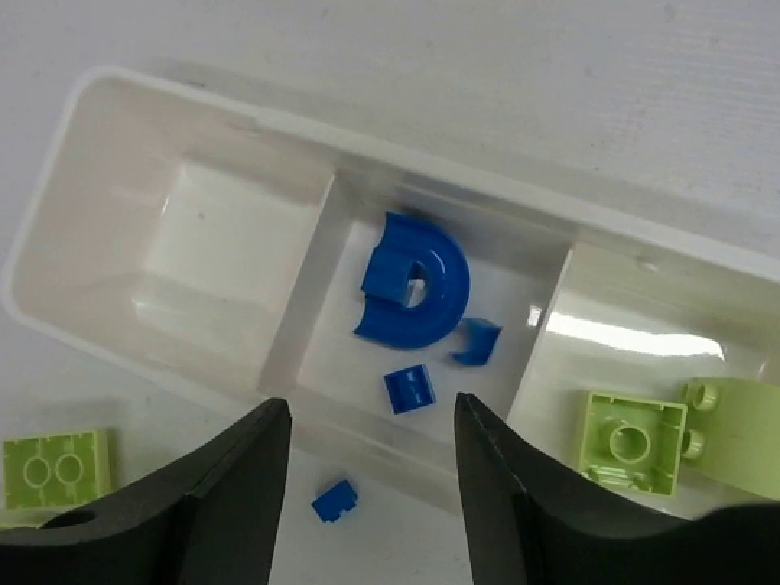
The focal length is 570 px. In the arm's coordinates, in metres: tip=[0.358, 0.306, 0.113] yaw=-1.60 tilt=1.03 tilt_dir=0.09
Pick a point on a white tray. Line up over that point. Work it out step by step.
White tray: pixel (100, 201)
Spot straight below the gripper: (416, 410)
Offset right in the image ~ -0.121 m
Offset up in the image ~ 0.083 m
Image right, in the arm's axes = (cos(yaw), sin(yaw)) = (cos(-1.60), sin(-1.60)) = (-0.029, -1.000)
Image up, in the arm's axes = (-sin(yaw), cos(yaw)) = (1.000, -0.029)
Move = offset right * image right + offset up * image up = -0.121 * (-0.029, -1.000) + 0.083 * (1.000, -0.029) = (0.087, 0.119) m
Target = tip + move = (0.358, 0.306) + (0.087, 0.119) = (0.445, 0.425) m
Length of the move = sqrt(0.087**2 + 0.119**2) = 0.147 m
Lined up to begin with (within 0.02 m)? 0.147 >= 0.02, so no
